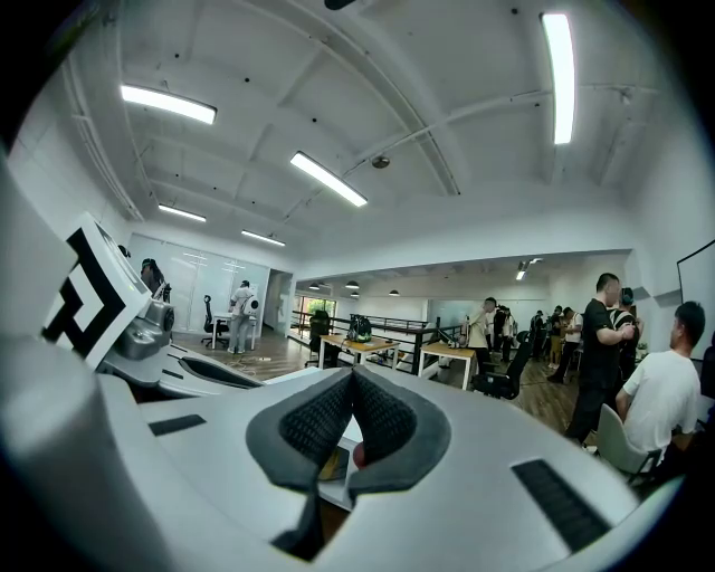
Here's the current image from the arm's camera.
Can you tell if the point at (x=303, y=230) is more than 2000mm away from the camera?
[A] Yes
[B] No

A

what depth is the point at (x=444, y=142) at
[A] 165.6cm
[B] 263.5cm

A

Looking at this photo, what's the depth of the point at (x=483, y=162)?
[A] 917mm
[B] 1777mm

B

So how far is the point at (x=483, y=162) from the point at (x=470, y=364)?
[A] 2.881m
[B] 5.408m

A

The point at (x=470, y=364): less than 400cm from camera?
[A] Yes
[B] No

A

